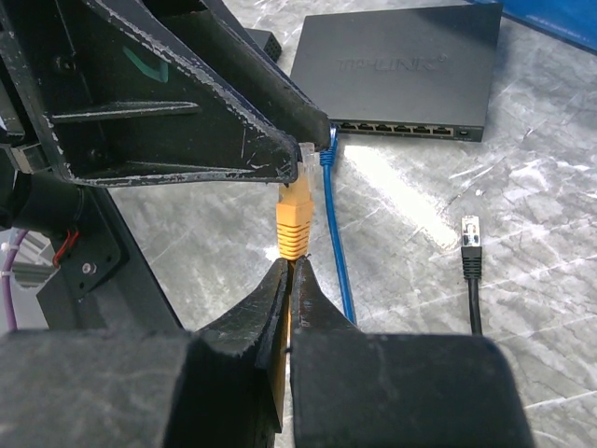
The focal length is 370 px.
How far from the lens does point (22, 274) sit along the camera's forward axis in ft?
1.317

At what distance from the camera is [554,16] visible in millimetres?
255

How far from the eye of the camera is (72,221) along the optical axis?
374mm

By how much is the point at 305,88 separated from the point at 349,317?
18.9 centimetres

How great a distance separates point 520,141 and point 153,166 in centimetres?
25.0

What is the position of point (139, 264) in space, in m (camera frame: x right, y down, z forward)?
(-0.160, 0.041, 0.353)

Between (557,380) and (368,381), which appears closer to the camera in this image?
(368,381)

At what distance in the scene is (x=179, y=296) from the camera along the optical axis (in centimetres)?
33.1

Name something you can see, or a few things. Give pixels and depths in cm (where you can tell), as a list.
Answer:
- yellow network plug (296, 209): 13.4 cm
- black switch (401, 71): 27.9 cm
- blue cable (336, 243)

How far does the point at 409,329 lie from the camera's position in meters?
0.259

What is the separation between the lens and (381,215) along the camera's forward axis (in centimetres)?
28.5

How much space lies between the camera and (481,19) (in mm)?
267

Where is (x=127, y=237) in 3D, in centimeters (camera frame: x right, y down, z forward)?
(-17.9, 1.6, 36.6)

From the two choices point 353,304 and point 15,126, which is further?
point 353,304

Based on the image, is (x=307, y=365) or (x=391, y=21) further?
(x=391, y=21)

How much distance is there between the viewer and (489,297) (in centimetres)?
24.6

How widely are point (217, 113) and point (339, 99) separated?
0.198 m

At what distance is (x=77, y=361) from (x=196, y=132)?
0.319 ft
